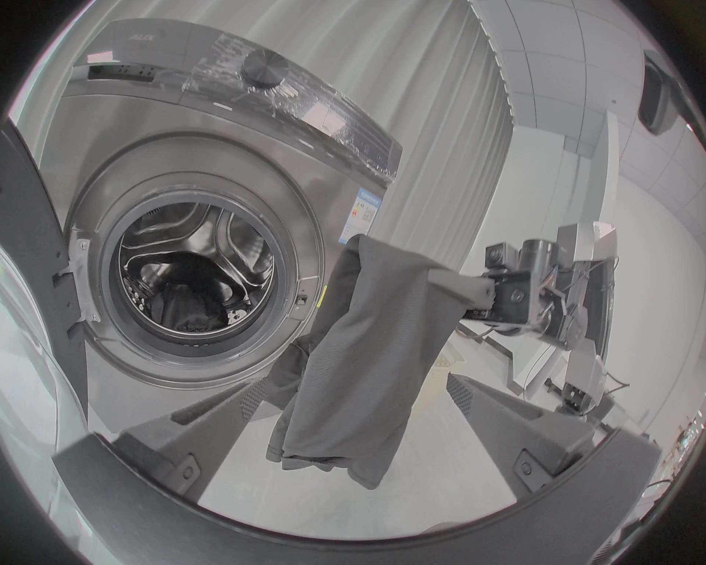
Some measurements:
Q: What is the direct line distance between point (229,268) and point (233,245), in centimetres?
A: About 7.4 centimetres, straight-line.
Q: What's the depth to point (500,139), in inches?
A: Point (500,139) sits about 57.3 inches away.
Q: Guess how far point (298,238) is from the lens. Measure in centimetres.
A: Approximately 31.2 centimetres.
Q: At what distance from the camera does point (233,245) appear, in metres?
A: The camera is 0.494 metres from point (233,245).
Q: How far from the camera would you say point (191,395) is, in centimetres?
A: Approximately 29.6 centimetres.
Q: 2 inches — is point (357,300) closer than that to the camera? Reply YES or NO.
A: NO
